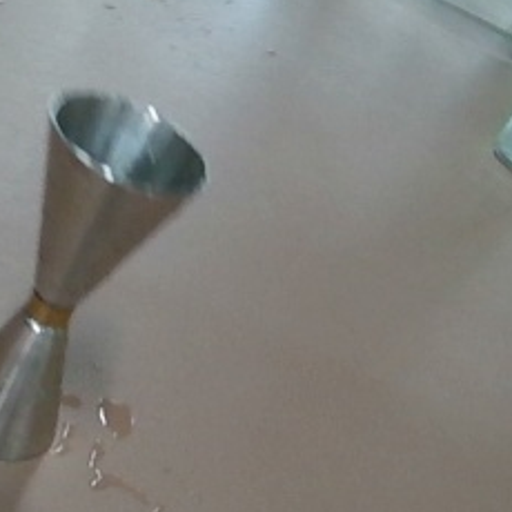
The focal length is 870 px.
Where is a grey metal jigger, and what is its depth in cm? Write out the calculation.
Position in the image: (3, 386)
Edges: (8, 459), (142, 107)
Size in the image = √((142 - 8)² + (459 - 107)²) = 377 px
True size ≈ 12.6 cm
Distance = focal length × true size / size in the image = 870 × 12.6 / 377 = 29.1 cm
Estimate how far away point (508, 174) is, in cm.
78.6
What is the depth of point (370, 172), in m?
0.637
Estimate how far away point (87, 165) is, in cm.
22.2
